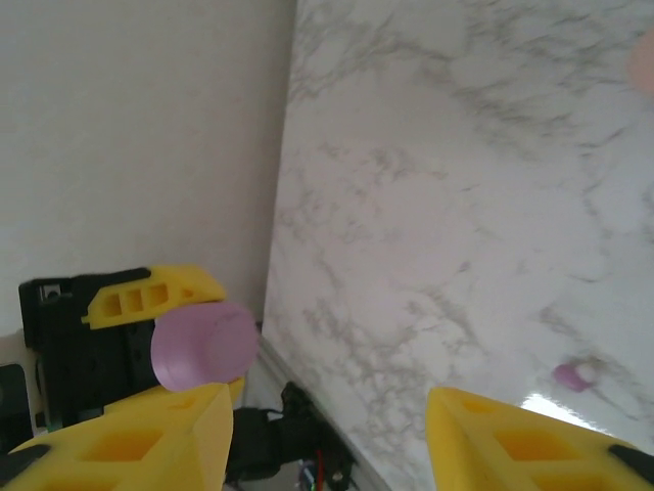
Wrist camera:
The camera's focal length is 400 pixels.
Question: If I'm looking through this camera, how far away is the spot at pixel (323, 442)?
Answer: 57.5 centimetres

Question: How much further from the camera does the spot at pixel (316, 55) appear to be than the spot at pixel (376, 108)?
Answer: 14.1 centimetres

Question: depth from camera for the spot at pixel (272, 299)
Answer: 77.1 centimetres

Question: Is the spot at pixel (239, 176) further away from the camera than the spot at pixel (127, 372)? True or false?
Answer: True

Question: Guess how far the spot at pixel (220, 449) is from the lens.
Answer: 8.5 centimetres

